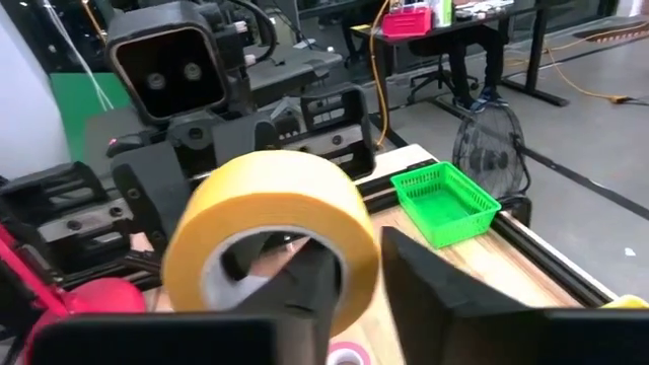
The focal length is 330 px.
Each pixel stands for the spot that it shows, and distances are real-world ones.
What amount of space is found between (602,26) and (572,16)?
37.2 cm

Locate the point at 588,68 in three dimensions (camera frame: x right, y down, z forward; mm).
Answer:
(2521, -1122, 3165)

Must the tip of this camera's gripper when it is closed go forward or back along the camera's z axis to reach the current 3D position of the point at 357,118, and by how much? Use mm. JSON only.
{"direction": "forward", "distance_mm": 83}

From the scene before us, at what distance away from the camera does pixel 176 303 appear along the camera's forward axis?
0.093 metres

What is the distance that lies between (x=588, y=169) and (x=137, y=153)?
2.427 meters

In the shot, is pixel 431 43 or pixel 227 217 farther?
pixel 431 43

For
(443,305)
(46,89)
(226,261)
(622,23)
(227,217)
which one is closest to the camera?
(443,305)

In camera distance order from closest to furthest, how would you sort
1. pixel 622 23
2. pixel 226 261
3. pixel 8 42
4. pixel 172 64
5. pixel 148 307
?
pixel 226 261
pixel 172 64
pixel 148 307
pixel 8 42
pixel 622 23

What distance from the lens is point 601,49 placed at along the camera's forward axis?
11.600 ft

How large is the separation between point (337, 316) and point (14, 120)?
3312 mm

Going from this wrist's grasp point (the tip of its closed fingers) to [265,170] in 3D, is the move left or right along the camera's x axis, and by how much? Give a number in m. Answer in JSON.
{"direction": "left", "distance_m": 0.028}

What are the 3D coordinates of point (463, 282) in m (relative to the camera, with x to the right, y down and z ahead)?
(0.028, 0.021, 0.067)

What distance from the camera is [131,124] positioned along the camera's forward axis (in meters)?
1.070

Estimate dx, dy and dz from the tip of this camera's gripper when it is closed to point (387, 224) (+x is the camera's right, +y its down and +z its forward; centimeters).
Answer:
(8.8, 5.3, 45.7)

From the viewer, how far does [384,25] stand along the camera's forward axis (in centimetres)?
213.1

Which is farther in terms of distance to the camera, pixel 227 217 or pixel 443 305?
pixel 227 217

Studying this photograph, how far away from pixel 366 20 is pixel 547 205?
2.190 m

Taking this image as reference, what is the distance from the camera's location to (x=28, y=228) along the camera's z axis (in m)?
0.149

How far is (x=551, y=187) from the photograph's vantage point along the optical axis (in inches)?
73.83

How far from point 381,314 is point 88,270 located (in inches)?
13.55

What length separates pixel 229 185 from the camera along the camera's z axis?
0.085m

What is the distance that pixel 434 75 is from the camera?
3319 mm

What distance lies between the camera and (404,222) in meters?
0.564

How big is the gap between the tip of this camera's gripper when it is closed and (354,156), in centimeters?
9.8

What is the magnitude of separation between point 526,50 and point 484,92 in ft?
4.860

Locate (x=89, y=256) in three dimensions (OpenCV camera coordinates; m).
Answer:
(-0.131, 0.040, 0.176)

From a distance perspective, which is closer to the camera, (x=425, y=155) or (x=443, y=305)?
(x=443, y=305)
